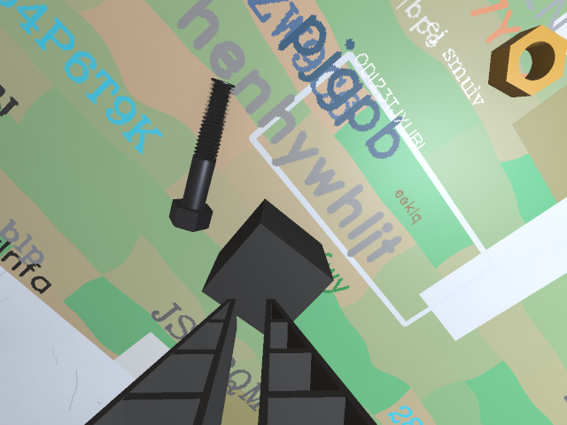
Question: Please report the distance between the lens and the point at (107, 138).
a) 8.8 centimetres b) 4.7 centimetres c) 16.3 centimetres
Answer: c

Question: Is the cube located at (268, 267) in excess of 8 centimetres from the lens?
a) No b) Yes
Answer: b

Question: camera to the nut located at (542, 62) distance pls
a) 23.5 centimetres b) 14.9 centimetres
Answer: b

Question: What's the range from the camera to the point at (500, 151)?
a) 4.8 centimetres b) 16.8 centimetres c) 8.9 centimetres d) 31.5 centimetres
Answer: b

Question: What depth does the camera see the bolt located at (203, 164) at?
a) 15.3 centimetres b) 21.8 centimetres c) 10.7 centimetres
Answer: a

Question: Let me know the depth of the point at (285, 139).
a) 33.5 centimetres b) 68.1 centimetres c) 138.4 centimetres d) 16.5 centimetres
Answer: d

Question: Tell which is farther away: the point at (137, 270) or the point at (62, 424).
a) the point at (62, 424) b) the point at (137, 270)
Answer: a

